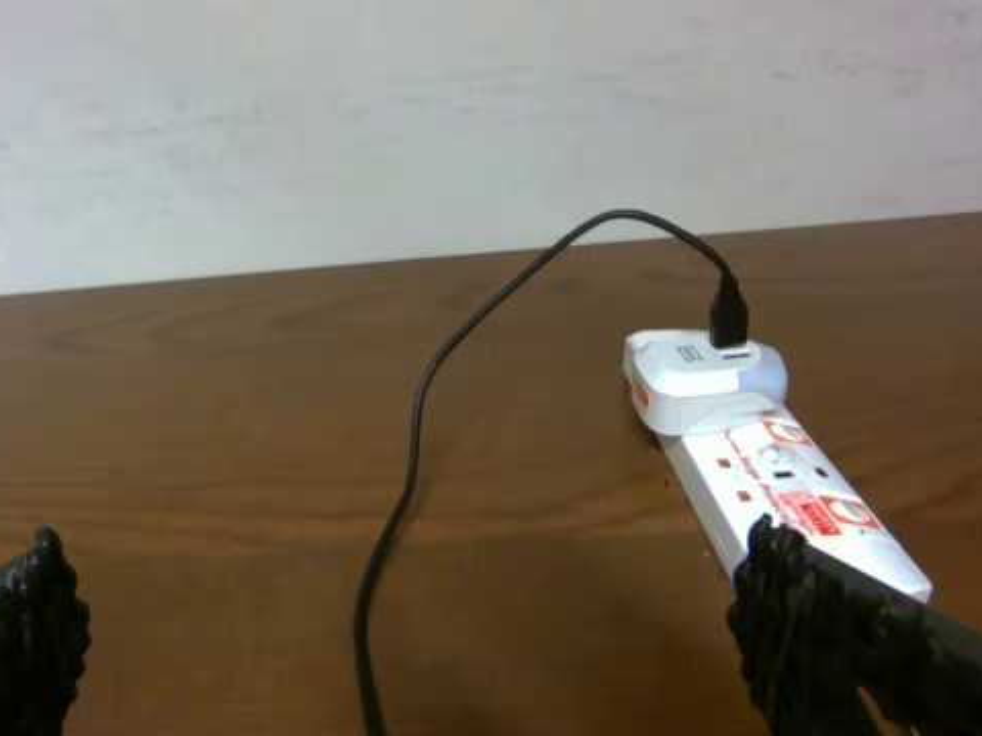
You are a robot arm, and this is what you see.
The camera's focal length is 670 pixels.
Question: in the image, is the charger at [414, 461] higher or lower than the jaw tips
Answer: Higher

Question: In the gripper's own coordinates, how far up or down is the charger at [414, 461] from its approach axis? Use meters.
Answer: 0.128 meters down

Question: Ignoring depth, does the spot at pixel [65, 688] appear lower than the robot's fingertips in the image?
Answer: Yes

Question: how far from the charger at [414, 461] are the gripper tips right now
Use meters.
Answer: 0.271 meters

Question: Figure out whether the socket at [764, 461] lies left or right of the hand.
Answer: Right

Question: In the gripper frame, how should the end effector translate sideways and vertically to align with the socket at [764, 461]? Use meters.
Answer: 0.170 meters right, 0.098 meters down

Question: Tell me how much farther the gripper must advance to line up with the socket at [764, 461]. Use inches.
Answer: 7.5 inches

